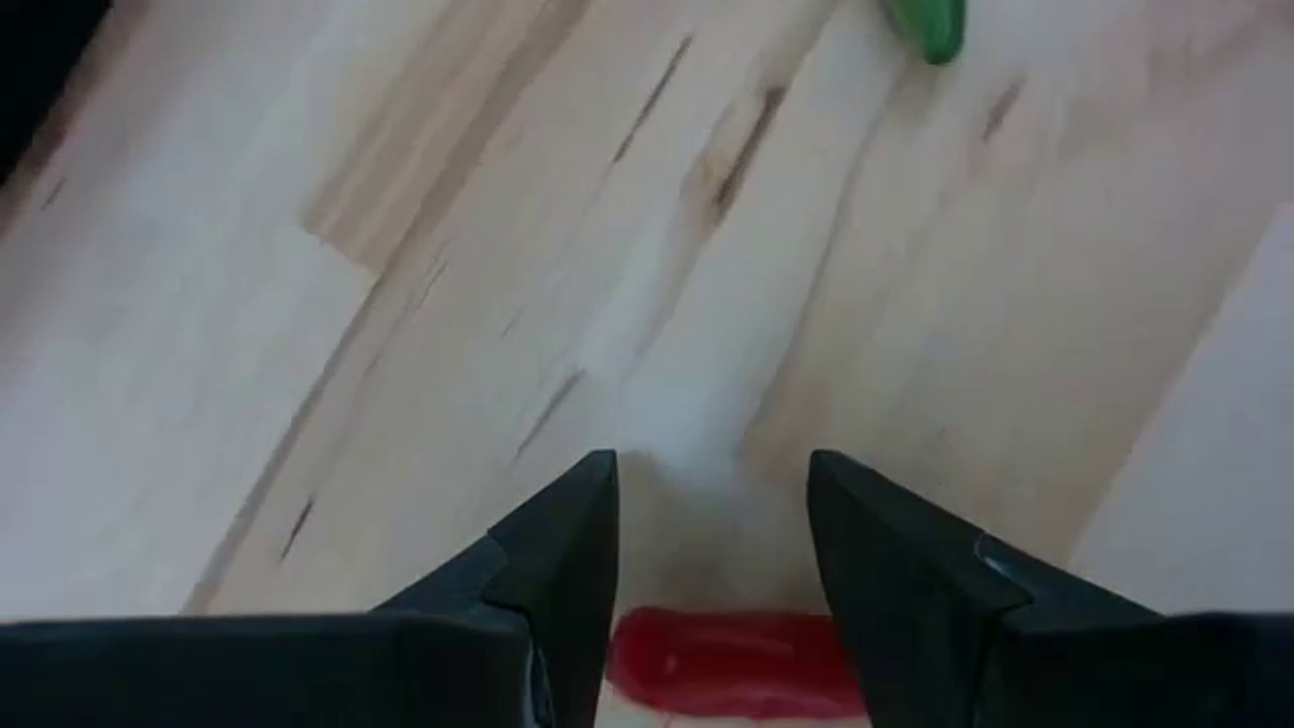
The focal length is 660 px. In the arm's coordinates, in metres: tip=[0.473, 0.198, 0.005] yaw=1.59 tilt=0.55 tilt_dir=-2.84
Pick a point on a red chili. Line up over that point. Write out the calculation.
Red chili: pixel (757, 666)
Where the gripper would land: (715, 485)
Gap right in the image ≈ 0.006 m
Gap up in the image ≈ -0.027 m
Image right, in the arm's axes = (cos(yaw), sin(yaw)) = (cos(1.59), sin(1.59)) = (-0.019, 1.000)
Image up, in the arm's axes = (-sin(yaw), cos(yaw)) = (-1.000, -0.019)
Move = gap right * image right + gap up * image up = 0.006 * (-0.019, 1.000) + (-0.027) * (-1.000, -0.019) = (0.027, 0.007) m
Target = tip + move = (0.473, 0.198) + (0.027, 0.007) = (0.500, 0.205) m
Distance to move = sqrt(0.027^2 + 0.007^2) = 0.028 m
Already lined up (within 0.02 m)? 0.028 >= 0.02, so no
